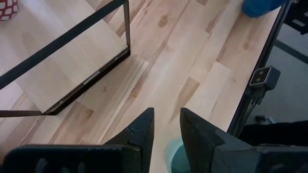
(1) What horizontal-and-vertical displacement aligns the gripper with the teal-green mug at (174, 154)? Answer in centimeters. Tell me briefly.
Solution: Translate 1.9 cm to the right and 12.0 cm down.
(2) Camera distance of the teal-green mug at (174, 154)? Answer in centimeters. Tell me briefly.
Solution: The depth is 23.7 cm.
